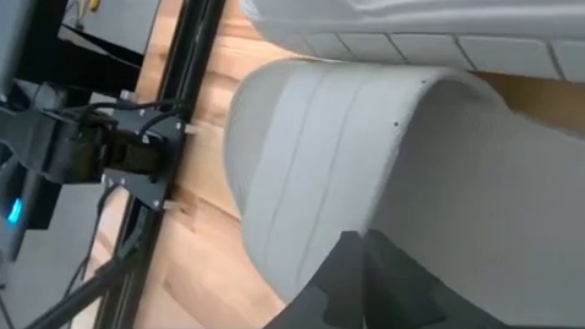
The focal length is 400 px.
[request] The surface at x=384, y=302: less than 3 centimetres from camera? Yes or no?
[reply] No
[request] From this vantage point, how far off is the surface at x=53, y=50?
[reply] Roughly 73.0 centimetres
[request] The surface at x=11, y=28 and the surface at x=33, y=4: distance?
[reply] Roughly 5.8 centimetres
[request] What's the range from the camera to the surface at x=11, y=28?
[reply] Roughly 69.4 centimetres
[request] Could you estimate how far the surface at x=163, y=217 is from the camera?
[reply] Roughly 57.0 centimetres
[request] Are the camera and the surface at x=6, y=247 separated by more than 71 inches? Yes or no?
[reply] No
